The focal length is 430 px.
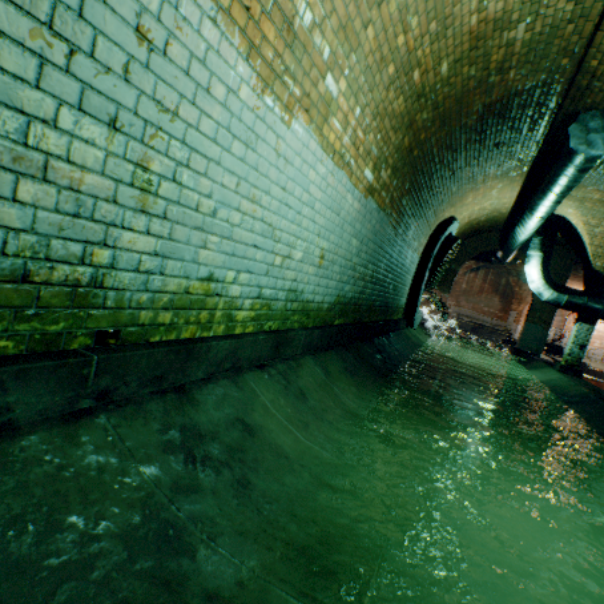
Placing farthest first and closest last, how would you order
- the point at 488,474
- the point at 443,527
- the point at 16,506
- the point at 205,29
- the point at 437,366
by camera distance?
the point at 437,366, the point at 488,474, the point at 443,527, the point at 205,29, the point at 16,506

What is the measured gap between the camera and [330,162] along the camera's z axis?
12.5 ft

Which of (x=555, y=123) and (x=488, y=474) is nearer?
(x=488, y=474)

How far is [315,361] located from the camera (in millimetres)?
4292

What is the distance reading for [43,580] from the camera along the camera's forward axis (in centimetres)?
124

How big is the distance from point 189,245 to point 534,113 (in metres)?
6.90

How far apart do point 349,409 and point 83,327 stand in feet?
8.26

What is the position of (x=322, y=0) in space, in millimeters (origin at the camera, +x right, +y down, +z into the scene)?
(144, -1885, 2788)

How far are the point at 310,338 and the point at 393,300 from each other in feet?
16.8

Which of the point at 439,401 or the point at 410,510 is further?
the point at 439,401

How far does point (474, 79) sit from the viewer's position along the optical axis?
18.0 ft

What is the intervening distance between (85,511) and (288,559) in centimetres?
81

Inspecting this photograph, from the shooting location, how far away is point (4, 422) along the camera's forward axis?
5.18 ft

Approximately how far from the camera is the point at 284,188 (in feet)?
10.4

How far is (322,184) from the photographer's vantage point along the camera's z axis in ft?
12.4

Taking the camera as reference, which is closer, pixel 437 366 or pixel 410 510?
pixel 410 510

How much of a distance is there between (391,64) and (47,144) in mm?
3473

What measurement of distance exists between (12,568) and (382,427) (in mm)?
2965

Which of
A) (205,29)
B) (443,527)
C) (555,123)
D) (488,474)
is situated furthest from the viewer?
(555,123)

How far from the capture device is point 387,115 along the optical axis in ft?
15.1

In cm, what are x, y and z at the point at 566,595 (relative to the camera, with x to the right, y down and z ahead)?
(147, 163, 217)

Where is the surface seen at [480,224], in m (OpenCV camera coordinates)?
(6.49, -2.77, 15.06)

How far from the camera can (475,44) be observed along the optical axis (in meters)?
4.81
